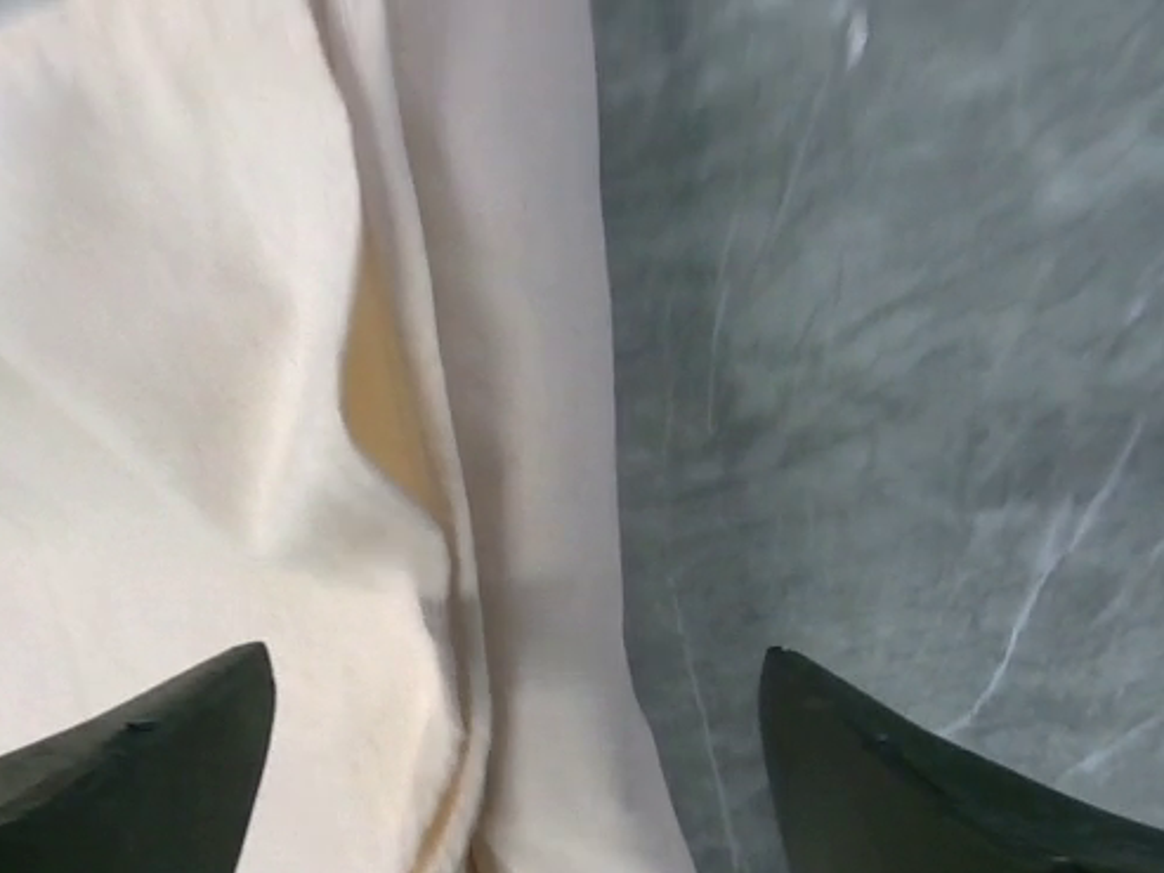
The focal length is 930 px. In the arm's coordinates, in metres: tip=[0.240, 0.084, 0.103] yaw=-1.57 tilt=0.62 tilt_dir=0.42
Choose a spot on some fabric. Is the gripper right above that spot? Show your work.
Fabric: at (192, 326)
Where the gripper would land: (548, 627)
Error right in the picture ≈ -0.057 m
Error up in the picture ≈ 0.053 m
Picture right, in the arm's axes = (cos(yaw), sin(yaw)) = (cos(-1.57), sin(-1.57)) = (0.001, -1.000)
Picture up, in the arm's axes = (-sin(yaw), cos(yaw)) = (1.000, 0.001)
Move = error right × picture right + error up × picture up = -0.057 × (0.001, -1.000) + 0.053 × (1.000, 0.001) = (0.053, 0.057) m
Target = tip + move = (0.240, 0.084) + (0.053, 0.057) = (0.293, 0.141) m
Distance to move = √(0.053² + 0.057²) = 0.078 m
Lined up (within 0.02 m)? 0.078 ≥ 0.02, so no
